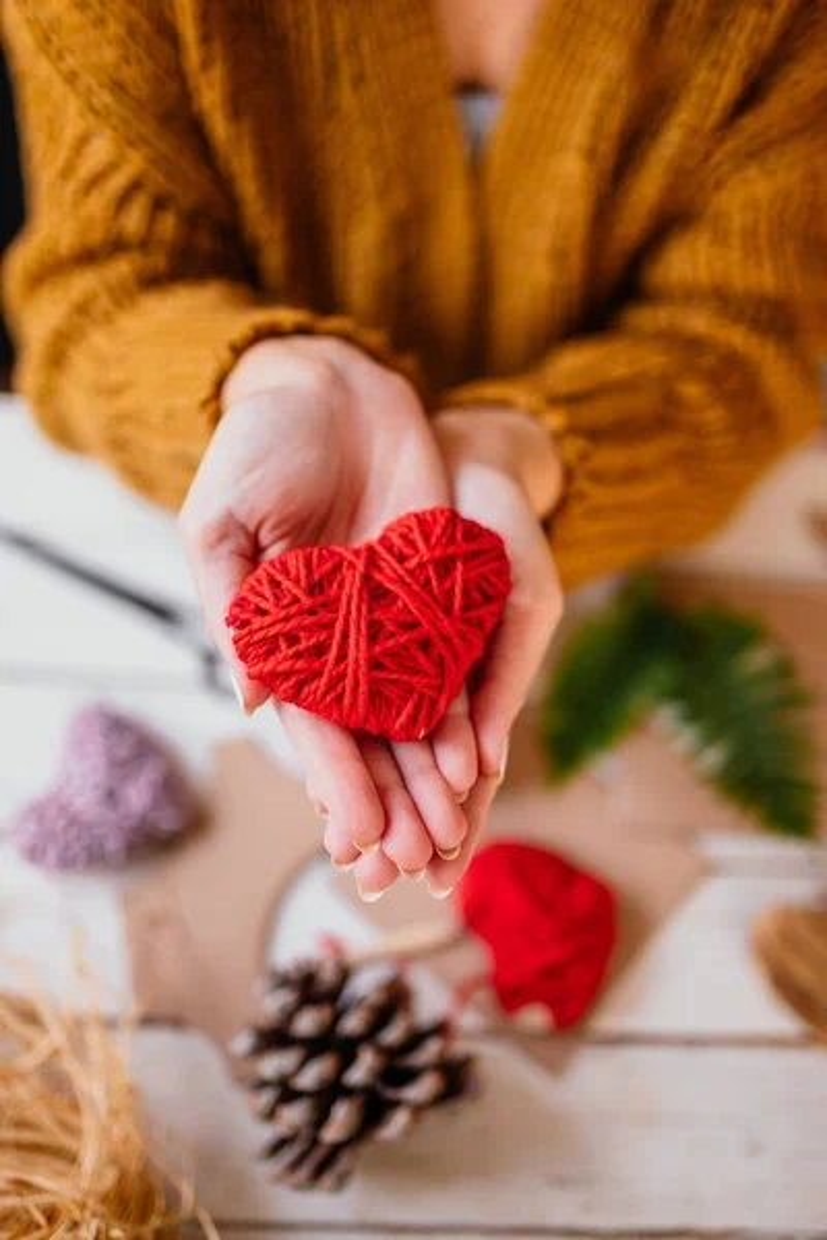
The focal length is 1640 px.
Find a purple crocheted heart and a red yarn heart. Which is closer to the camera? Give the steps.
Purple crocheted heart: at (104, 796), depth: about 60.8 cm
Red yarn heart: at (375, 623), depth: about 48.2 cm
Comparison: 48.2 < 60.8
Closer to the camera: red yarn heart
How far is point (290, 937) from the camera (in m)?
0.606
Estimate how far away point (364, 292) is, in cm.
60.3
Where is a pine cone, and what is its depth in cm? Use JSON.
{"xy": [342, 1067], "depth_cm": 55.5}
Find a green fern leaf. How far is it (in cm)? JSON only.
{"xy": [745, 720], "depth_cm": 65.7}
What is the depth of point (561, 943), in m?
0.594
